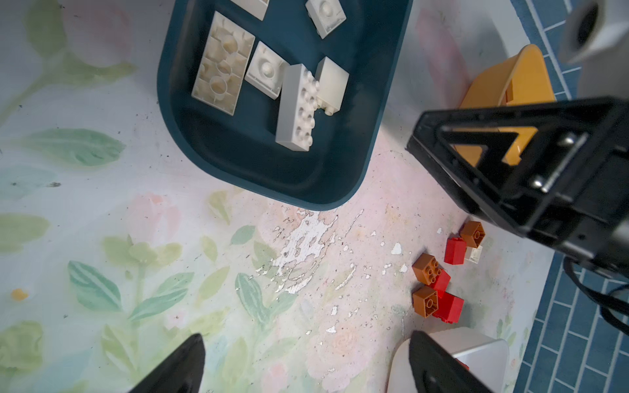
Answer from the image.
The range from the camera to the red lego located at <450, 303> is 352 mm.
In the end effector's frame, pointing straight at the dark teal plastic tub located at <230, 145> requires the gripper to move up.
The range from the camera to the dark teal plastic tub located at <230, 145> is 203 mm.
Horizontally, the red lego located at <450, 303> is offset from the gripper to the right.
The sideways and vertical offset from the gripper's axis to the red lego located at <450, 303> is 230 mm to the right and 196 mm down.
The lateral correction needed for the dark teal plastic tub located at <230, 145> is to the left.
